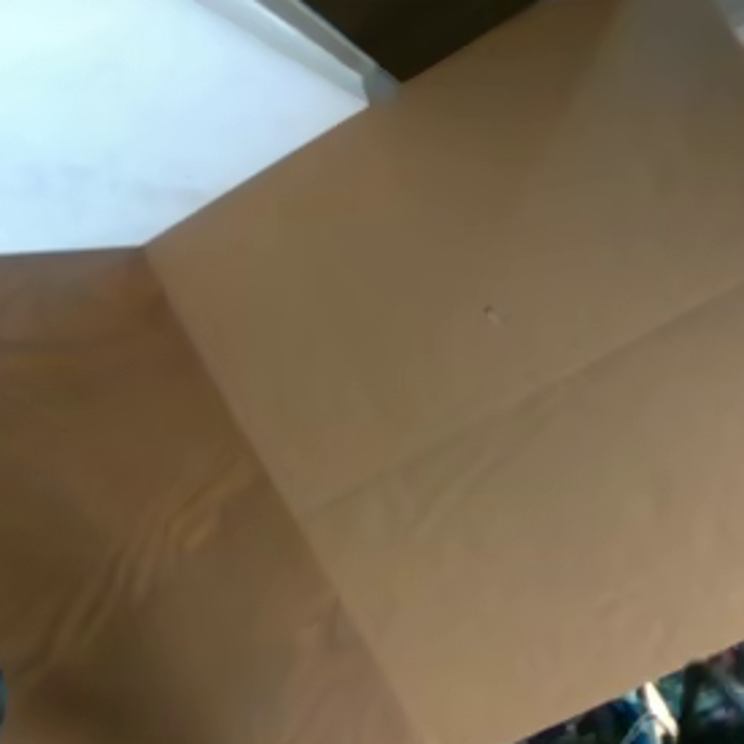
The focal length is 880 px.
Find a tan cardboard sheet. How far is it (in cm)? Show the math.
Pixel: (527, 305)
Edge pixels: (409, 83), (711, 649)
Size in the image = sqrt((711 - 409)^2 + (649 - 83)^2) = 642 px
Real size ≈ 80.2 cm
Distance from the camera = focal length * real size / size in the image = 880 * 80.2 / 642 = 109.9 cm
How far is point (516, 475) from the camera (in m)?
1.112
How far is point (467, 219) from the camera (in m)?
1.069
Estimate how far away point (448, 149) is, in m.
1.059
